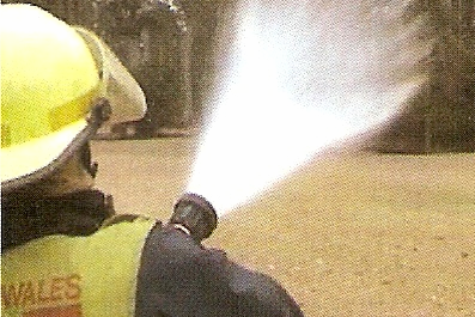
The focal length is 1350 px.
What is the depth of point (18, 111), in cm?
247.5
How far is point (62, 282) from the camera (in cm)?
249.2
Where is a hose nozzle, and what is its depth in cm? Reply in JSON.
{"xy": [195, 215], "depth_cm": 256.0}
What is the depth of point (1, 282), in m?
2.529
